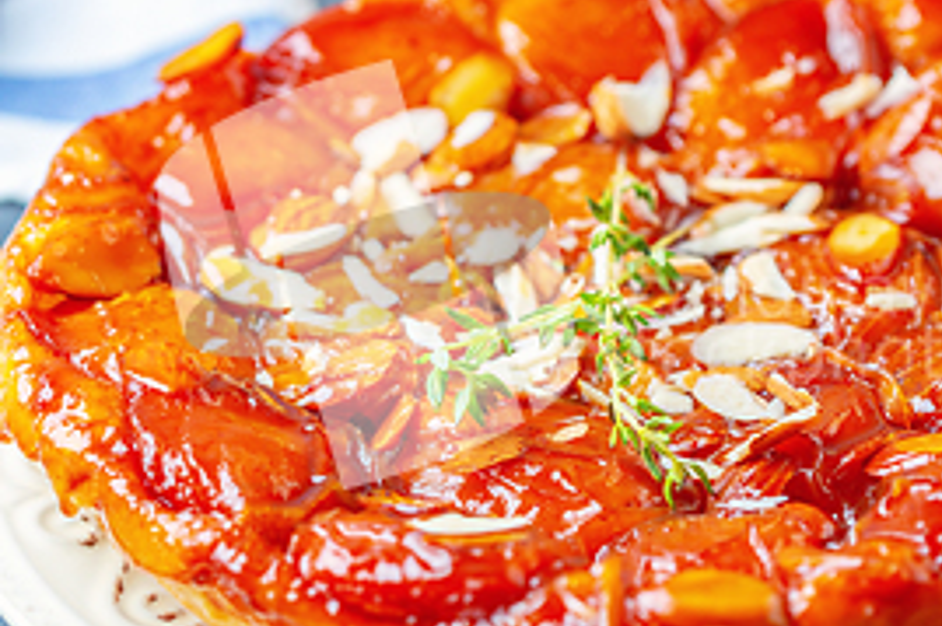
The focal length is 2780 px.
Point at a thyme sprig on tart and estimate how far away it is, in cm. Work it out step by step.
Pixel: (590, 330)
Edge pixels: (485, 421), (653, 194)
Apparent size = √((653 − 485)² + (421 − 194)²) = 282 px
Physical size ≈ 4.3 cm
Depth = focal length × physical size / apparent size = 2780 × 4.3 / 282 = 42.4 cm
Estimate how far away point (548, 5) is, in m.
0.48
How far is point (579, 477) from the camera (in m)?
0.41
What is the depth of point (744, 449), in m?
0.41
